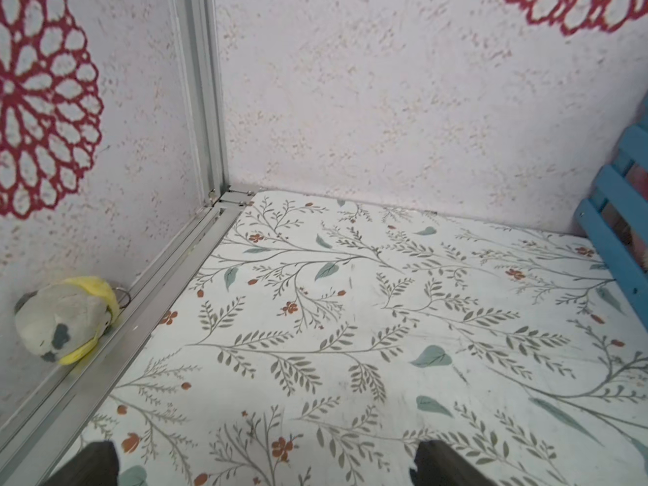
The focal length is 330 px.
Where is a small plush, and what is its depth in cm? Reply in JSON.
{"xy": [65, 319], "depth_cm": 25.6}
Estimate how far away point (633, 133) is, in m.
0.310
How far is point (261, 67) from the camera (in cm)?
40.0
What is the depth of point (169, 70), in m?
0.378
